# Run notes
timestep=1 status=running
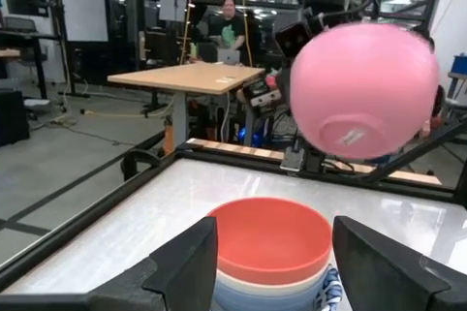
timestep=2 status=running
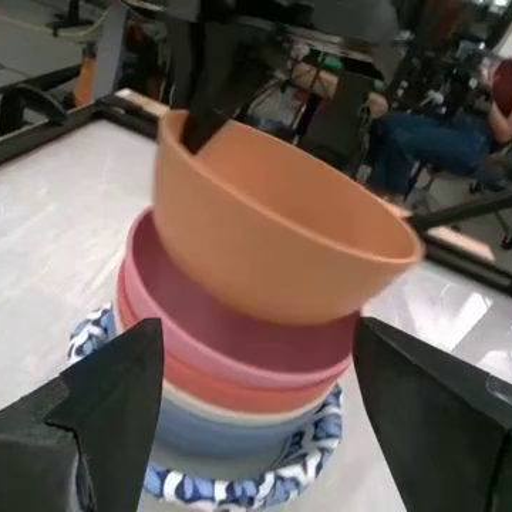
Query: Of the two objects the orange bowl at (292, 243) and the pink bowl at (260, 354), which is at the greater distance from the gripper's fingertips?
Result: The pink bowl
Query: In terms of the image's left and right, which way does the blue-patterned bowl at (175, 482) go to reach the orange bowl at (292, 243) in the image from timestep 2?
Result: Right
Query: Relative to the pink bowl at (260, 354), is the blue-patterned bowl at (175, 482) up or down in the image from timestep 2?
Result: Down
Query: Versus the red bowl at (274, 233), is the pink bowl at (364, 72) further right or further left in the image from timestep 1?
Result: Right
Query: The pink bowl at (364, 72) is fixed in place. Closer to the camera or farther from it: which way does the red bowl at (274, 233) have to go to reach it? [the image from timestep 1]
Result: Closer
